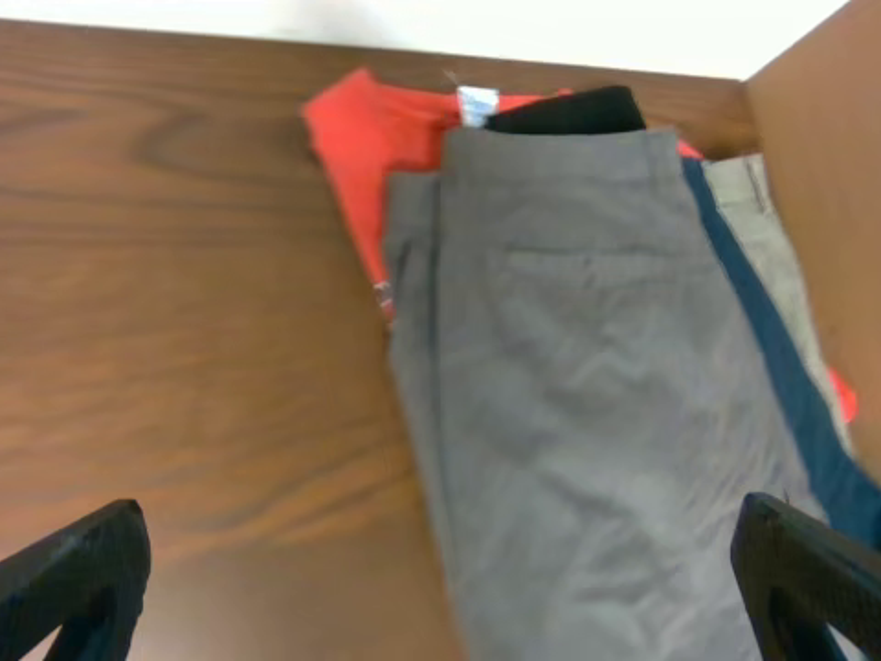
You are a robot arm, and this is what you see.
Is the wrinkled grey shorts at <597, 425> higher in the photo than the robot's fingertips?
Yes.
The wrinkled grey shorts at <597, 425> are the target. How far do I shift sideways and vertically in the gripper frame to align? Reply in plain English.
Move 10.5 centimetres to the right and 14.9 centimetres down.
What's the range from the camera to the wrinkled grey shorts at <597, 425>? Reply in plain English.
It's about 39.2 centimetres away.
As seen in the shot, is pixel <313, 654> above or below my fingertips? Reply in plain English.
In the shot, pixel <313, 654> is below the fingertips.
